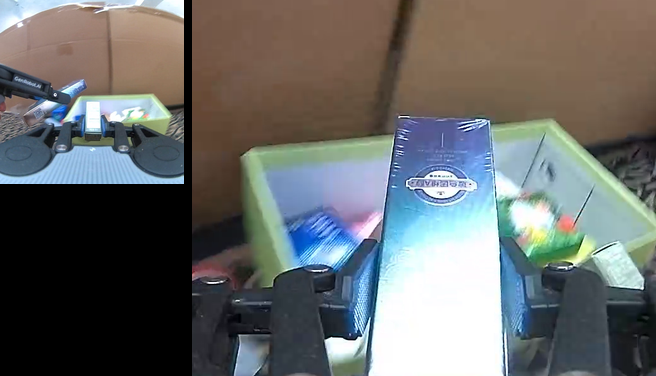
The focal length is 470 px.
Camera-to-green box at (x=628, y=205) range? Answer: It's roughly 33.6 centimetres from the lens.
Say the depth of the long blue-green box at (x=438, y=244). Answer: 14.1 centimetres from the camera.
Along the viewing direction, how far away is pixel (x=460, y=142)? Answer: Depth: 17.5 centimetres.
Looking at this photo, what's the depth of pixel (x=237, y=185)? Answer: Looks like 34.0 centimetres.
